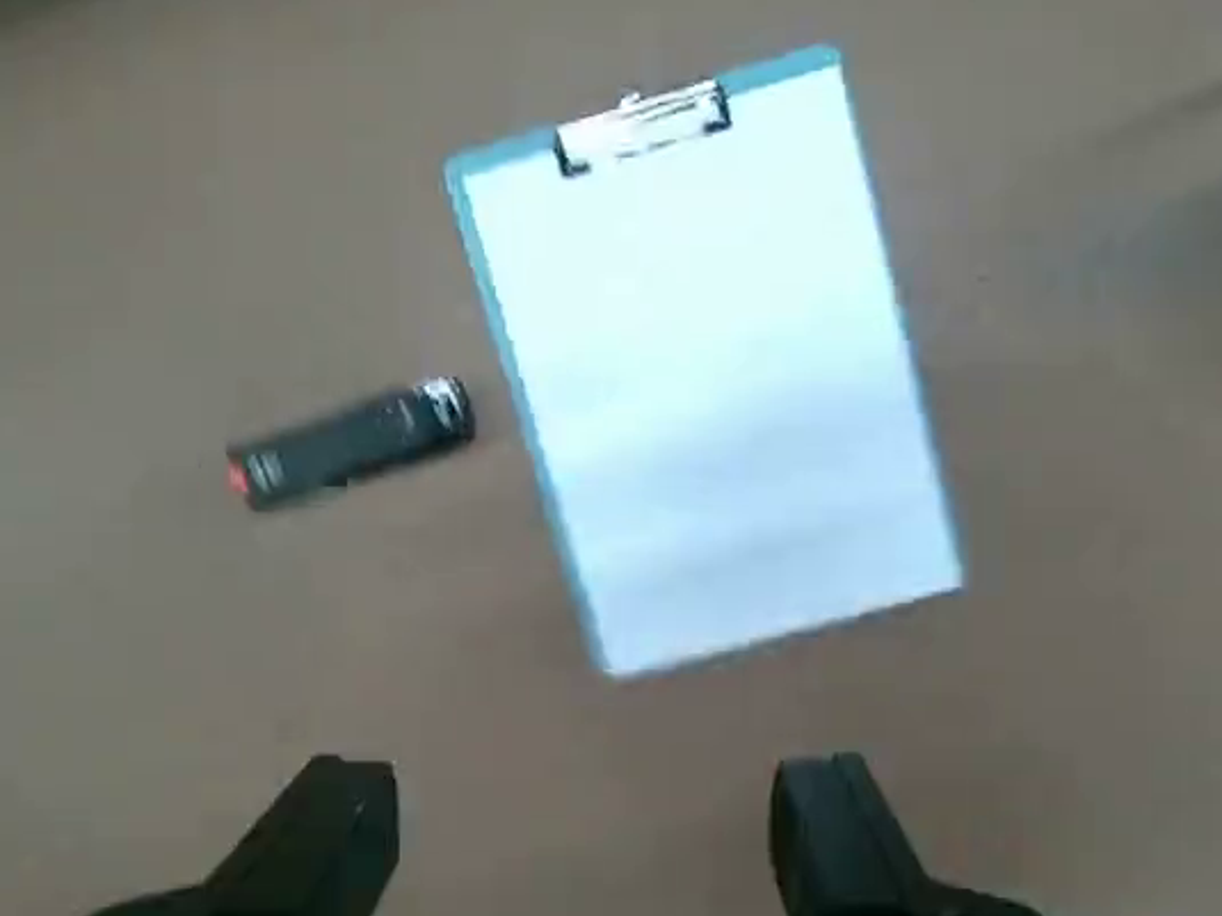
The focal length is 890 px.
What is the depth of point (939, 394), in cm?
49.5
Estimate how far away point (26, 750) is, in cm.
55.0
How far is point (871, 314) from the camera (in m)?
0.49
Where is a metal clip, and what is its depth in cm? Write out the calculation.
Position in the image: (652, 122)
Edges: (556, 149), (724, 97)
Size in the image = sqrt((724 - 556)^2 + (149 - 97)^2) = 176 px
True size ≈ 9.4 cm
Distance = focal length * true size / size in the image = 890 * 9.4 / 176 = 47.5 cm
